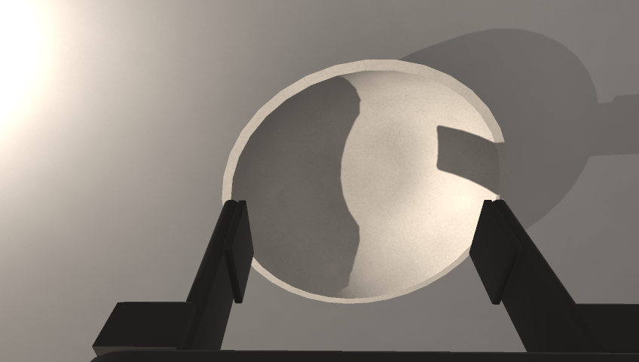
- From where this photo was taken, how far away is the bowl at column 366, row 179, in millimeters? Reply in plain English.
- The depth is 149 mm.
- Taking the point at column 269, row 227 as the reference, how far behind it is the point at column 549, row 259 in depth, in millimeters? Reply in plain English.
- 40 mm farther.
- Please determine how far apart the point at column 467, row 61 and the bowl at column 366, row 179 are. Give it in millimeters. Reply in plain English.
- Close to 58 mm.
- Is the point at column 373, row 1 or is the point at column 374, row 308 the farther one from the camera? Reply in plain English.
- It would be the point at column 374, row 308.
